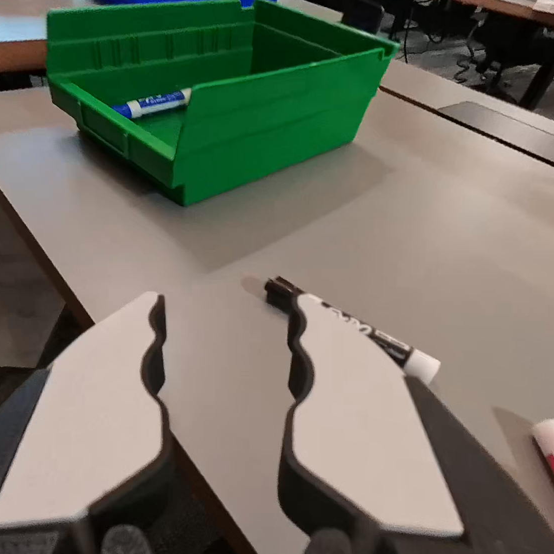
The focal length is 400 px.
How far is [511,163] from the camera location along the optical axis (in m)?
0.556

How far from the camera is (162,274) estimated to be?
0.952 ft

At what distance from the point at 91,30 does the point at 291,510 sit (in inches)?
18.81

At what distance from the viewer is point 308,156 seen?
18.48 inches

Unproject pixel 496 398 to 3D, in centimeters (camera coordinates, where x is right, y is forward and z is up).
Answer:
(13.4, 26.4, -7.8)

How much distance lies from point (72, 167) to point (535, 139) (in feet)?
2.004

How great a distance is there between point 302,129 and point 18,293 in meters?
0.596

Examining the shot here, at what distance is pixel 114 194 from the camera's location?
1.168 feet

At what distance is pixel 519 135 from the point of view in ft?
2.088

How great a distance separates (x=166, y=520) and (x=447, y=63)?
12.594ft

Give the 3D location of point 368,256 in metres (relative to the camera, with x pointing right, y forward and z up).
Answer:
(0.073, 0.355, 0.014)

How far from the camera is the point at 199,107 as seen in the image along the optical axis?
0.300 metres

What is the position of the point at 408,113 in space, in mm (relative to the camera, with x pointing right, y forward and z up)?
(179, 636, 227)

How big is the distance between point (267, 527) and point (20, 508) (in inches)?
5.89

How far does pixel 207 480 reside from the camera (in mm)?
186

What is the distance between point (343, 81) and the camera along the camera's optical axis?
425mm

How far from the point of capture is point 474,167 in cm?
53.1
